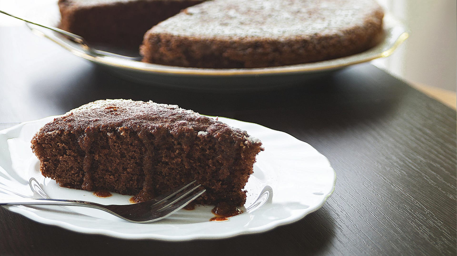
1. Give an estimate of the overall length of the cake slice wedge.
0.12 metres
